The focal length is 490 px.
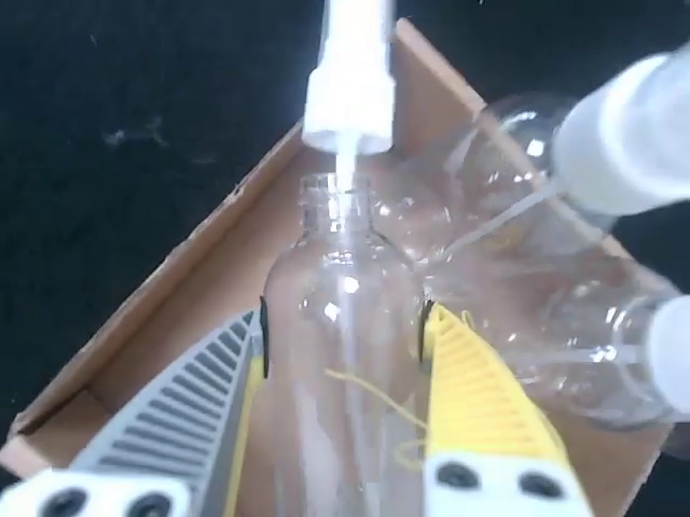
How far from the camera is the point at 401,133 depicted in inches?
7.38

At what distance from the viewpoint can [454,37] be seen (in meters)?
0.202

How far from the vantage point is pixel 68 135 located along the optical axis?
170 mm

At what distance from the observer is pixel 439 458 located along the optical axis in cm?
7.9

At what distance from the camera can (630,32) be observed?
22.1cm

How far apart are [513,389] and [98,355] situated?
0.120m

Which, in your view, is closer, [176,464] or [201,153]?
[176,464]

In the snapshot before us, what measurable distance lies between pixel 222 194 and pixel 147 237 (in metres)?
0.030

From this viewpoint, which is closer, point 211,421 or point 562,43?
point 211,421

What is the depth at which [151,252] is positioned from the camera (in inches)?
6.79

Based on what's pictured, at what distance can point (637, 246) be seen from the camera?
0.715ft

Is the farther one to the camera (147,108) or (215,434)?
(147,108)

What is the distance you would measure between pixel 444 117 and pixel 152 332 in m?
0.125

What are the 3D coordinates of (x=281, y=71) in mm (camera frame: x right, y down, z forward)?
(-19, -68, 187)

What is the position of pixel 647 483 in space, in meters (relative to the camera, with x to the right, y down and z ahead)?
(0.136, 0.100, 0.210)

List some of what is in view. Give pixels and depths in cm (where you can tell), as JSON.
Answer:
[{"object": "clear bottle", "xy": [340, 270]}, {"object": "box", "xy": [162, 292], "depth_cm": 16.0}]

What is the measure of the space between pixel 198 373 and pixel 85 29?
139mm

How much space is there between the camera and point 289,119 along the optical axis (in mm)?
186
